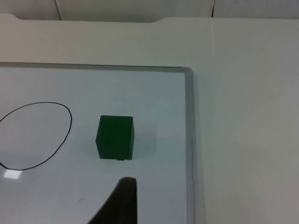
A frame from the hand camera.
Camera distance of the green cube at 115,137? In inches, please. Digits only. 15.9
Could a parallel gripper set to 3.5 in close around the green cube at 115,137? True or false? true
